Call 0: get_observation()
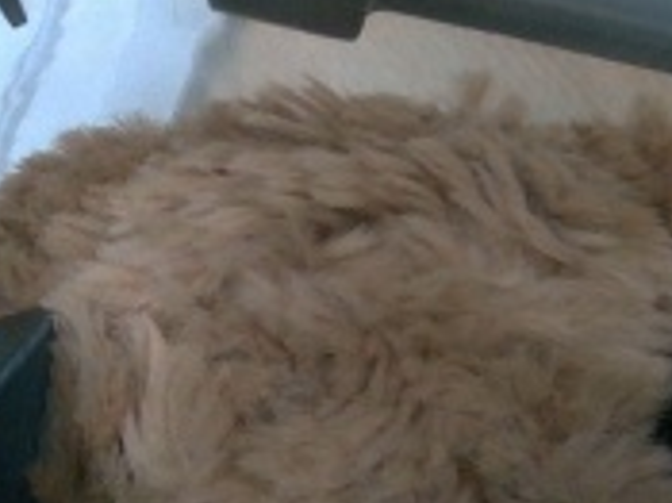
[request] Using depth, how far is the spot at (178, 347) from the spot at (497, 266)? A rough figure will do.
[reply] about 3 cm
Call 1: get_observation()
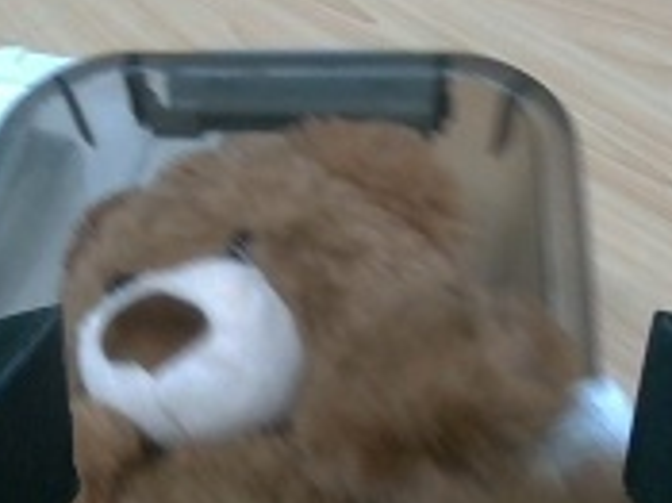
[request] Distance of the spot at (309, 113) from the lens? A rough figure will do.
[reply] about 26 cm
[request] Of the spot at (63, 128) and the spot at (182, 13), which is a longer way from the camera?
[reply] the spot at (182, 13)
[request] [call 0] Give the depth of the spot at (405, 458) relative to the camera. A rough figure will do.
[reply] about 8 cm
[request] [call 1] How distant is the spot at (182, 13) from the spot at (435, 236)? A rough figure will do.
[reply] about 29 cm
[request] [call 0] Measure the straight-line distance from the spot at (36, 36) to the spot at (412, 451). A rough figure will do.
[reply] about 16 cm
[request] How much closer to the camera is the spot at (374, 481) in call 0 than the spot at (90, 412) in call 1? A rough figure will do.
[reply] 13 cm
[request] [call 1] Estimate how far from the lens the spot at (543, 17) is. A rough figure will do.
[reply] about 45 cm
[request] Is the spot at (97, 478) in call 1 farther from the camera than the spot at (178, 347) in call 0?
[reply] yes
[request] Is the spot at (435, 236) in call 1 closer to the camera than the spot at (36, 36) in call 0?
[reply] no
